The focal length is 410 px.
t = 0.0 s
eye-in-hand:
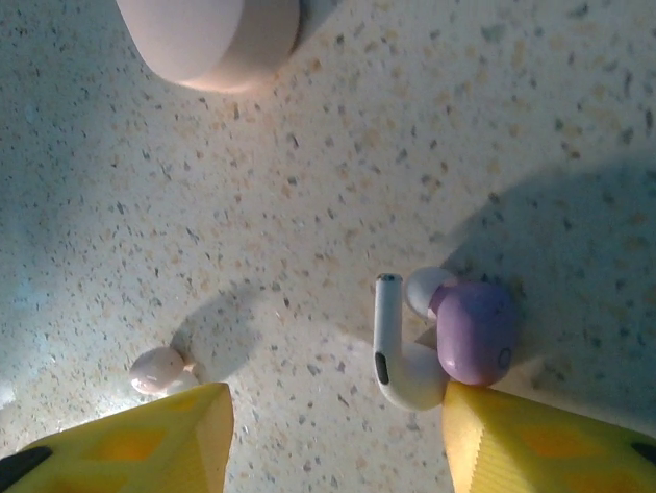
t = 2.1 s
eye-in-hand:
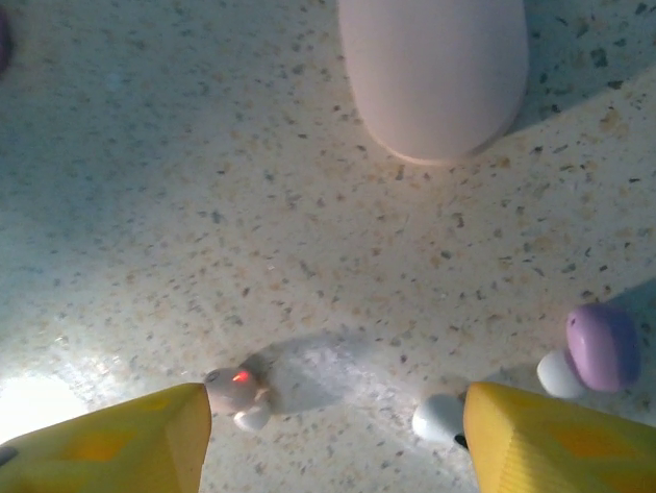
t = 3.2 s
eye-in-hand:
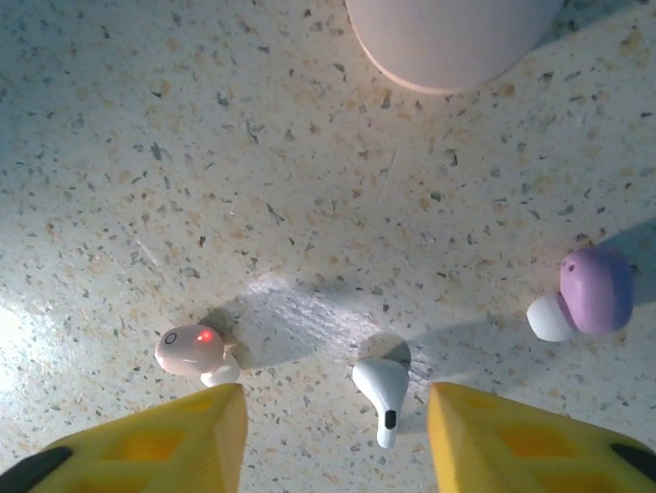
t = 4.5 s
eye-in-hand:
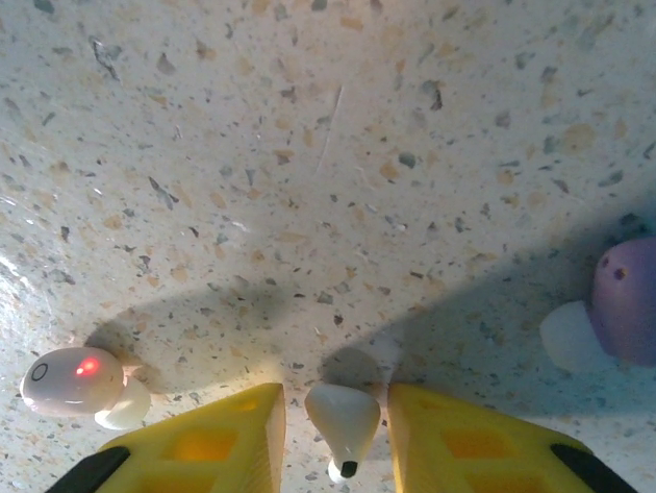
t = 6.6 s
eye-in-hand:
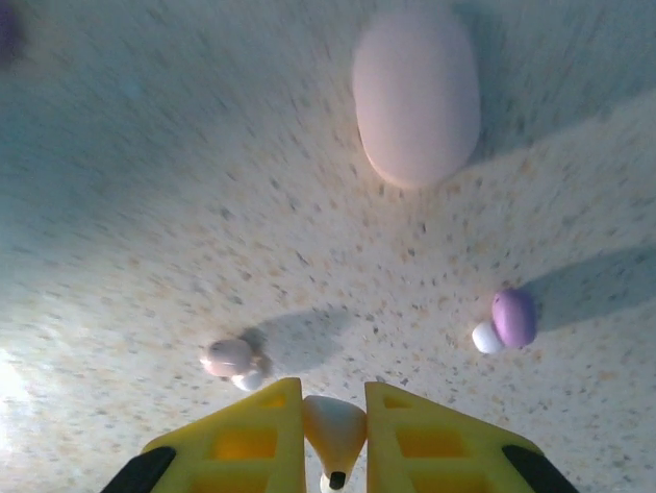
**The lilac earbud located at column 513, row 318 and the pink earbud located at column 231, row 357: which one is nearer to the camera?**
lilac earbud

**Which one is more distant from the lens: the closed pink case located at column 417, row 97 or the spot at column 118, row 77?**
spot at column 118, row 77

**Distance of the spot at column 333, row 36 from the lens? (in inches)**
6.4

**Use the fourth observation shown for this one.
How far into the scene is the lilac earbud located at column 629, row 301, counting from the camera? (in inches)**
2.4

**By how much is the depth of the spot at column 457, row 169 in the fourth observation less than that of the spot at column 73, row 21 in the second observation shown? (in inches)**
4.0

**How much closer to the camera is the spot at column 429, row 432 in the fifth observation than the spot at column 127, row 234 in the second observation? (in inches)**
3.8

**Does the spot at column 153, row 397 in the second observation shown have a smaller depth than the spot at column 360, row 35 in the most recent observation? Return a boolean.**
true

